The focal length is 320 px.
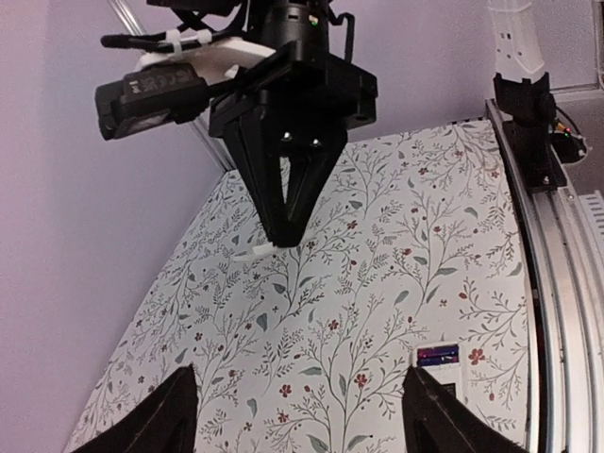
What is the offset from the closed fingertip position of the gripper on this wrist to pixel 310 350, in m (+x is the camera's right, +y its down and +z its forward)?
(0.013, 0.112, 0.296)

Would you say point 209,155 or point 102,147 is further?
point 209,155

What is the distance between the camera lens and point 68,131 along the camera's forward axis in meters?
0.539

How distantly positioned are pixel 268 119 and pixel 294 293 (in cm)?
34.6

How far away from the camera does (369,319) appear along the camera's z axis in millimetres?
384

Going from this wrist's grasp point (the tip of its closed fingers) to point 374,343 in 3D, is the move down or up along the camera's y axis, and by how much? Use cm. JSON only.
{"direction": "down", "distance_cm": 9.2}

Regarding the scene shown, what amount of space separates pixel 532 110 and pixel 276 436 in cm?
53.5

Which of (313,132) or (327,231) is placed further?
(327,231)

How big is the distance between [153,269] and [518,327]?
71.3cm

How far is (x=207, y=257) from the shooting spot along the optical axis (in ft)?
2.121

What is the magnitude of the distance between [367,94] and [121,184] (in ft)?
2.133

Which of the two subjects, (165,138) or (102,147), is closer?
(102,147)

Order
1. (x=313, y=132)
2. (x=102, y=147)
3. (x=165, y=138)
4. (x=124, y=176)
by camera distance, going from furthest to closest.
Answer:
(x=165, y=138) → (x=124, y=176) → (x=102, y=147) → (x=313, y=132)

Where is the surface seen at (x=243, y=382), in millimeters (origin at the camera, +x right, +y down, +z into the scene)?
(-74, 216, 393)

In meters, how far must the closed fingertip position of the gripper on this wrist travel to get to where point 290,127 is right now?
0.132

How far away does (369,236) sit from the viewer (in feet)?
1.596

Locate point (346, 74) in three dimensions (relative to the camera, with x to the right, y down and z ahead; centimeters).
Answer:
(2.6, -8.0, 16.1)

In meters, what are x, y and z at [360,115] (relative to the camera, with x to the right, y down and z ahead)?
(0.035, -0.061, 0.176)

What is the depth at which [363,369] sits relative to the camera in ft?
1.111

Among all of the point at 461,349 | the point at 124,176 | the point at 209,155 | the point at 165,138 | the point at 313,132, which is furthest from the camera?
the point at 209,155

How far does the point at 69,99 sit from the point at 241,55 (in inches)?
24.80

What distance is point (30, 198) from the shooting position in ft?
1.524

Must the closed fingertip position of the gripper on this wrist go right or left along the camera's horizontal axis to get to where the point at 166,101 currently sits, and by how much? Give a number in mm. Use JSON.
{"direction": "left", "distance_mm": 61}

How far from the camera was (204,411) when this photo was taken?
1.255ft

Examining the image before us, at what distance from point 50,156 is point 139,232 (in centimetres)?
26.8

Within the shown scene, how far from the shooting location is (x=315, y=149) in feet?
0.632

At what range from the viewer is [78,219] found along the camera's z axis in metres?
0.553
